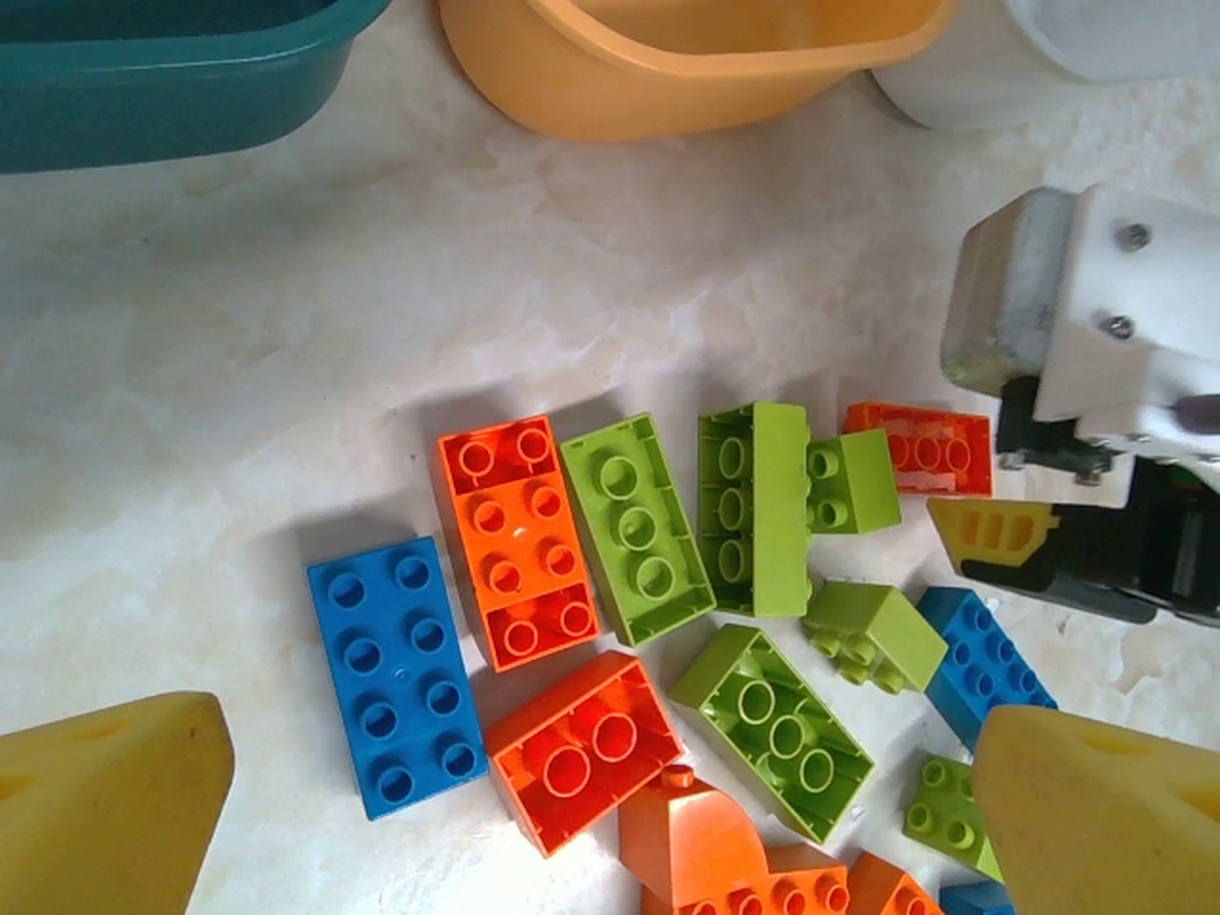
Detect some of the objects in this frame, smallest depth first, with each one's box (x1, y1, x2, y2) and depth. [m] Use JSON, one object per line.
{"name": "teal plastic bin", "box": [0, 0, 389, 173], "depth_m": 0.129}
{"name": "blue toy brick", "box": [307, 538, 488, 820], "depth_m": 0.185}
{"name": "orange plastic bin", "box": [438, 0, 955, 141], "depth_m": 0.188}
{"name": "orange toy brick", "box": [620, 764, 850, 915], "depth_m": 0.200}
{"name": "orange toy brick", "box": [438, 416, 600, 671], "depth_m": 0.200}
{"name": "orange toy brick", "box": [486, 652, 682, 856], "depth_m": 0.205}
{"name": "green toy brick", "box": [698, 402, 810, 618], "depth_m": 0.218}
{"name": "green toy brick", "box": [560, 414, 715, 646], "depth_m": 0.230}
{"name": "green toy brick", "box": [669, 625, 873, 843], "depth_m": 0.232}
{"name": "green toy brick", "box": [803, 581, 947, 694], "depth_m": 0.233}
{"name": "green toy brick", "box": [808, 429, 902, 534], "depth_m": 0.234}
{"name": "white plastic bin", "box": [873, 0, 1220, 130], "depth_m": 0.253}
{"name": "green toy brick", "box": [904, 755, 1003, 883], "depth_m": 0.258}
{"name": "blue toy brick", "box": [919, 587, 1058, 753], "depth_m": 0.265}

